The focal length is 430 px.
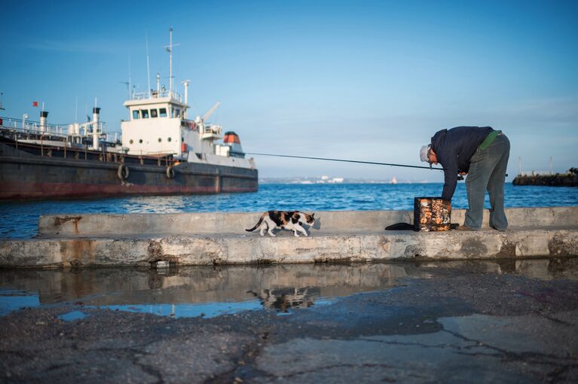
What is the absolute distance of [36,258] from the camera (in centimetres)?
489

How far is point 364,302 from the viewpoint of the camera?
10.8 feet

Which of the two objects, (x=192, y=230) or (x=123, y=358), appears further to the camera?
(x=192, y=230)

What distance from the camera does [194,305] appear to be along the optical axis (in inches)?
131

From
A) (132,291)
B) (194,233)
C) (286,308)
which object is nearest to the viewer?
(286,308)

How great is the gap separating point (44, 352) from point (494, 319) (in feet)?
8.72

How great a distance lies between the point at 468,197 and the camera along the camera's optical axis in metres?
5.20

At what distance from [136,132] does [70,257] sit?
2824cm

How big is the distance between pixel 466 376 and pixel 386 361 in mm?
368

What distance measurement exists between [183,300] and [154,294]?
390mm

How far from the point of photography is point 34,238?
5125mm

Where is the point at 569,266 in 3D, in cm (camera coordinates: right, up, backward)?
(309, -83, -474)

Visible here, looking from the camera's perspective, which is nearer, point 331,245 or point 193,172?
point 331,245

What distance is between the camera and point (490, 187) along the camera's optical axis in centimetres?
530

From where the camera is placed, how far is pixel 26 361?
6.97 ft

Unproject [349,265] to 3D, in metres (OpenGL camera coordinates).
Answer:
(0.70, -0.86, -5.02)

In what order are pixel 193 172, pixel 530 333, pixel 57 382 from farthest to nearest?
pixel 193 172 > pixel 530 333 > pixel 57 382

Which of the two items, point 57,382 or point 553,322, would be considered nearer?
point 57,382

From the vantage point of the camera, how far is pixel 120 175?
24.8 m

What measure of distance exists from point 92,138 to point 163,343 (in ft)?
120

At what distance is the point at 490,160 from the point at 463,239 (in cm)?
99

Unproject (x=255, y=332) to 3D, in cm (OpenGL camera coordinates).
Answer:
(-20, -85, -259)

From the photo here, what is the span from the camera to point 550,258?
5.34 meters
